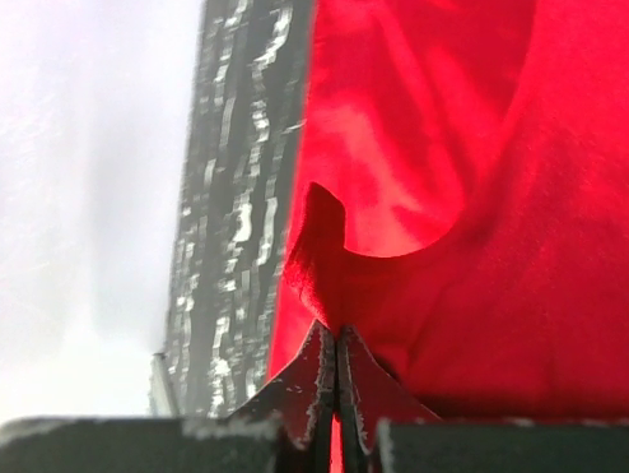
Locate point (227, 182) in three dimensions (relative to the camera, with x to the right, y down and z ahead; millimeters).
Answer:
(-79, -48, 464)

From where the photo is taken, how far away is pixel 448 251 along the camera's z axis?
0.577 feet

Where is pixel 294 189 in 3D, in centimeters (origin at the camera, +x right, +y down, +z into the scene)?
(-1.2, -3.0, 32.4)

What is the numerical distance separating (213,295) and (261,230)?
138mm

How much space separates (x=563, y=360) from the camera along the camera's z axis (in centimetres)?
14.0

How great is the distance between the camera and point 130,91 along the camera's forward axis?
2.051 feet

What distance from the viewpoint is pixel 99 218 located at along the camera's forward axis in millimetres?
669

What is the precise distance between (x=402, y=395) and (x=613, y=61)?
11.4 centimetres

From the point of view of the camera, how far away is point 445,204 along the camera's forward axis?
0.638ft

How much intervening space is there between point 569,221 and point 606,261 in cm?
1.6

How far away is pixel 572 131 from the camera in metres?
0.144

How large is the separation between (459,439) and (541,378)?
0.429 feet

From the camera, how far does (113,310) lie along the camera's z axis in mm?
725

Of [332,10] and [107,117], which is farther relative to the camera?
[107,117]

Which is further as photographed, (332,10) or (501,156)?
(332,10)

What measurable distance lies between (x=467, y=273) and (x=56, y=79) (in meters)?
0.579

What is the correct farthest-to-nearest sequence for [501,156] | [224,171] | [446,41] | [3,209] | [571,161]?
[3,209] → [224,171] → [446,41] → [501,156] → [571,161]

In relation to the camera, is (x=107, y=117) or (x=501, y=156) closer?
(x=501, y=156)

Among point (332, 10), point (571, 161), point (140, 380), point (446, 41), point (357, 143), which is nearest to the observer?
point (571, 161)

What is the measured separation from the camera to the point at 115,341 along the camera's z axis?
74.5cm

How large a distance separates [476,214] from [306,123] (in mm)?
169

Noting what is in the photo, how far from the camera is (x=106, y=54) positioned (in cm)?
60.1

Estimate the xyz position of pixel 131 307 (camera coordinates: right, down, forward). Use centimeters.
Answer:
(-26.5, 10.5, 73.4)
